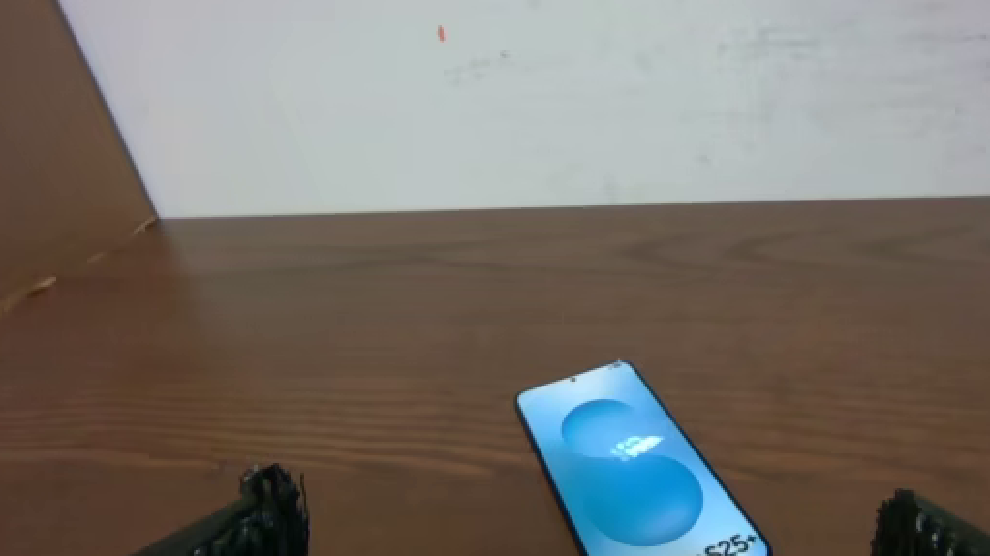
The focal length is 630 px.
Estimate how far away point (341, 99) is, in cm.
59.2
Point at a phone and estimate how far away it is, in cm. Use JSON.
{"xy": [671, 545], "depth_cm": 27.7}
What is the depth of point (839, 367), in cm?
38.0
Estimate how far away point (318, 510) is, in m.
0.316
